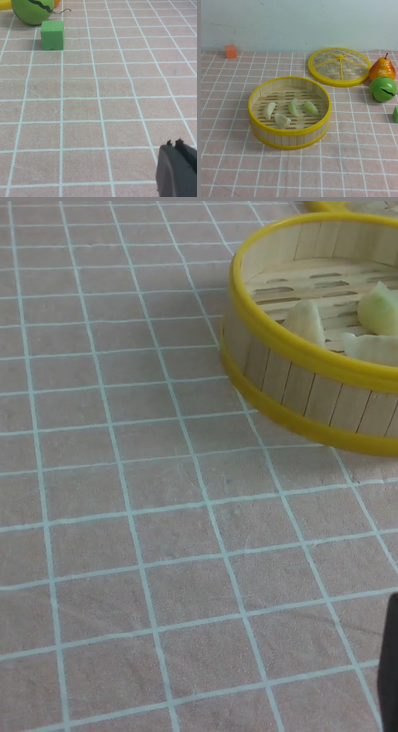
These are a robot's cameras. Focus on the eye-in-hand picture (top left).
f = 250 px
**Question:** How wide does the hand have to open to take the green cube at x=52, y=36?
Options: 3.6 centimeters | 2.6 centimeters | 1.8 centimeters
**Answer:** 3.6 centimeters

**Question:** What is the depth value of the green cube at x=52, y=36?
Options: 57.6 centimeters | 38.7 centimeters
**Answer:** 38.7 centimeters

